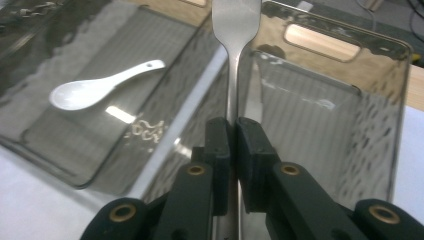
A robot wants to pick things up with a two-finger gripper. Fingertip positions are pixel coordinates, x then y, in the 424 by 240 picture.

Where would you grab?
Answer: [[109, 75], [122, 98]]

